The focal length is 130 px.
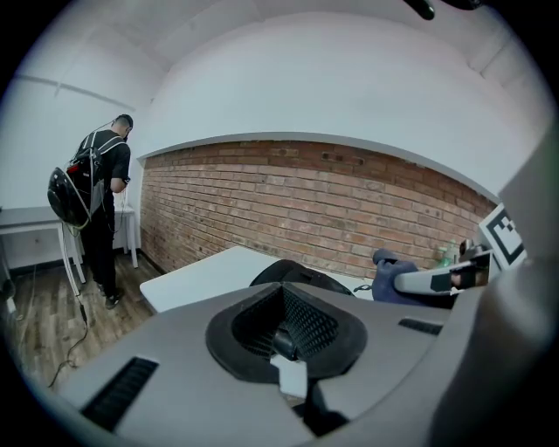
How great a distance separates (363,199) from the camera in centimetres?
62.0

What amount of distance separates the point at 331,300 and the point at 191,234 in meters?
1.22

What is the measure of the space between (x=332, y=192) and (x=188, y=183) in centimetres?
114.4

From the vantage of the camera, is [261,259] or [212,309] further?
[261,259]

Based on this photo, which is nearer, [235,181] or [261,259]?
[261,259]

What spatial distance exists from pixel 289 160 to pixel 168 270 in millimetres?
1706

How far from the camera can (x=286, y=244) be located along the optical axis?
75.9 centimetres

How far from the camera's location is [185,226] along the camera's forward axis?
1.03m

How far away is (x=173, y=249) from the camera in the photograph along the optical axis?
1.13 m

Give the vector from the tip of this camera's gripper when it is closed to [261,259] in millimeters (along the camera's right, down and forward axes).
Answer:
(-108, 168, 615)

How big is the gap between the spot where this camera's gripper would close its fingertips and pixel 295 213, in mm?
636

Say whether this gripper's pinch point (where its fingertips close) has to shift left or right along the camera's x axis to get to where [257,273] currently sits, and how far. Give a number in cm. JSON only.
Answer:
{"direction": "left", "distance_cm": 10.9}

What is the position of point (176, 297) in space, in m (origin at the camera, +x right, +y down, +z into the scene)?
(-0.321, 0.240, 0.316)

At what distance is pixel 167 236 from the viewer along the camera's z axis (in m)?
1.15

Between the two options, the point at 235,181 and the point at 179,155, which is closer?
the point at 235,181

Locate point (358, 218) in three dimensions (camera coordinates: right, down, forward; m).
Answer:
(0.418, -0.012, 0.633)

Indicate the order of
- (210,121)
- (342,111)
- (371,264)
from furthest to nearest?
(210,121) > (371,264) > (342,111)

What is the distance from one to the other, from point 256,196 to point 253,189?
0.05 m

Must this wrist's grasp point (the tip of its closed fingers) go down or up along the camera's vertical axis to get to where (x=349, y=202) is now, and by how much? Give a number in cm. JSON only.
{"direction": "up", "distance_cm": 14.8}

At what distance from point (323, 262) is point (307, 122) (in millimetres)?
732

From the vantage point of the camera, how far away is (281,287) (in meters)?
0.10

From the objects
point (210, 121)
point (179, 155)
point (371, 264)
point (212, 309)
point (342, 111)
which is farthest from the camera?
point (179, 155)

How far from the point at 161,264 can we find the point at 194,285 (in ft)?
4.81

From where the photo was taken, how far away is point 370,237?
617 millimetres

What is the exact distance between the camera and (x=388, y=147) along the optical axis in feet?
1.52

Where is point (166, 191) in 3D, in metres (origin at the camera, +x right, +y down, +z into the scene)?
(-1.191, -0.310, 1.123)

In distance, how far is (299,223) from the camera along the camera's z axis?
731 mm
